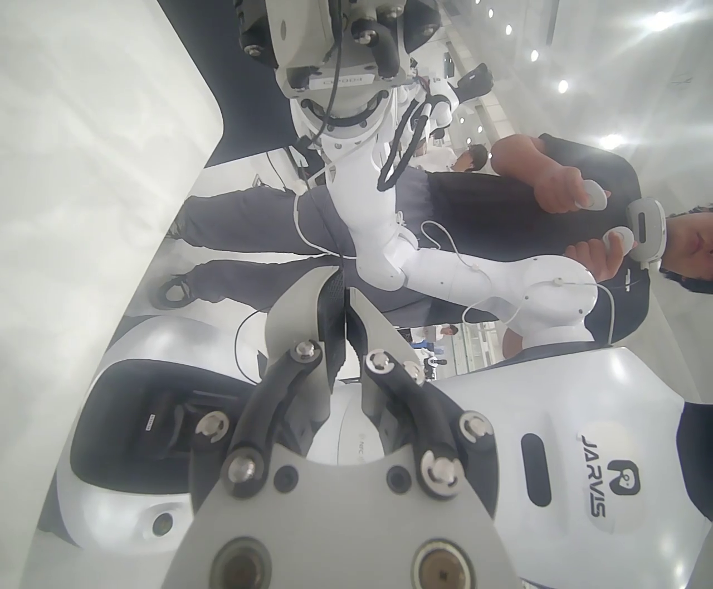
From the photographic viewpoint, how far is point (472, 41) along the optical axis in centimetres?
490.0

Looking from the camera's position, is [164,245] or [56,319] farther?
[164,245]

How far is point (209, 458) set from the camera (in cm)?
6.6

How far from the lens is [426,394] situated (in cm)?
7.9

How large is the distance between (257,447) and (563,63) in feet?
20.39

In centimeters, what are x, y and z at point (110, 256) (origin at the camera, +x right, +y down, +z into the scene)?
(-24.3, -3.9, 26.2)

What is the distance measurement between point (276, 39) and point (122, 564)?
2.954 ft

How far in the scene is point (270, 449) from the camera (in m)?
0.07

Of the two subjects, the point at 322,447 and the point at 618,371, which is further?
the point at 322,447

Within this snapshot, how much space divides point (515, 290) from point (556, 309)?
0.06m

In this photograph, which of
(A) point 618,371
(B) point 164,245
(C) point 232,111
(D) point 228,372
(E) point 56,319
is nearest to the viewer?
(E) point 56,319

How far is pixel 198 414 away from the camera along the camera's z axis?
2.488ft

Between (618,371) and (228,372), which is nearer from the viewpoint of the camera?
(618,371)

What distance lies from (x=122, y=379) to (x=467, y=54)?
7.04 metres

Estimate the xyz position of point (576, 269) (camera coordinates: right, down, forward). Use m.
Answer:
(0.344, -0.037, 0.383)

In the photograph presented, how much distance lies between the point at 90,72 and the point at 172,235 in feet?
2.86

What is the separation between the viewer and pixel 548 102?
13.835ft

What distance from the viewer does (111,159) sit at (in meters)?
0.27

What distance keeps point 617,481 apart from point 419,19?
395mm

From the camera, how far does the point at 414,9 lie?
3.86 inches

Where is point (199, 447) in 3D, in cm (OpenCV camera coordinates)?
(-3.9, 4.0, 6.8)

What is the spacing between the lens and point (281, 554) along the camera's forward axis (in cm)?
4.7

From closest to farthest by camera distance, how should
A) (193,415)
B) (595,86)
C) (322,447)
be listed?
(322,447), (193,415), (595,86)
